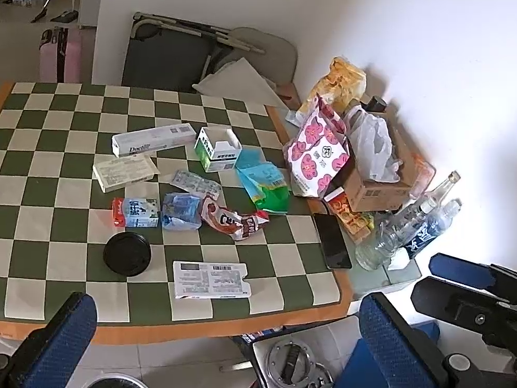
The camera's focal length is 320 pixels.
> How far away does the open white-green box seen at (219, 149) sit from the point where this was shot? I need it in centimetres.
70.2 centimetres.
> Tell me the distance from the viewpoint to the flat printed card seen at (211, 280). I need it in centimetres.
About 57.4 centimetres.
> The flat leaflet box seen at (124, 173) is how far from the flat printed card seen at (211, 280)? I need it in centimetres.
Just about 29.4 centimetres.
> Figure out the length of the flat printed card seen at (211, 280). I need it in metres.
About 0.133 metres, I think.
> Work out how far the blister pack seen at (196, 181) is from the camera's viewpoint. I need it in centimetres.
71.8 centimetres or so.
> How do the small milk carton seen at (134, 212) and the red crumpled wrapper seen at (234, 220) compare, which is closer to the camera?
Closer: the small milk carton
